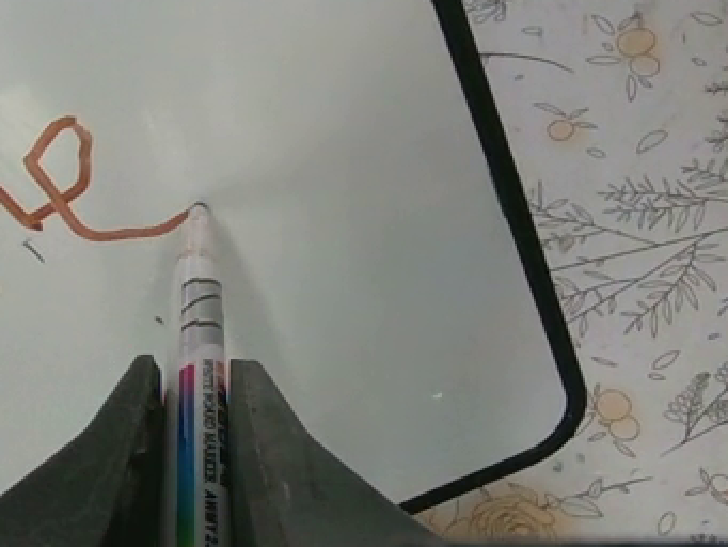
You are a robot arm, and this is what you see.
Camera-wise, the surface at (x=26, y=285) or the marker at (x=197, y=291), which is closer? the marker at (x=197, y=291)
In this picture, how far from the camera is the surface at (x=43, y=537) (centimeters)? 7.5 centimeters
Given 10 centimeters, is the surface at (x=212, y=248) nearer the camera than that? no
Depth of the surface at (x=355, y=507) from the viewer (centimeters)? 8.8 centimeters
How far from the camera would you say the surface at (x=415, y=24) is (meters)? 0.189 meters
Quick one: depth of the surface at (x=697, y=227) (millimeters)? 321 millimeters
